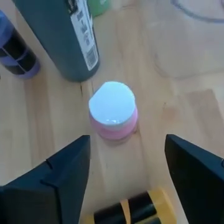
Q1. Figure out whether the pink bottle at pixel (113, 108) lies left or right of the hand.
A1. Left, no doubt.

Q2. How much distance separates the camera from the pink bottle at pixel (113, 108)?
A2. Looks like 114 millimeters.

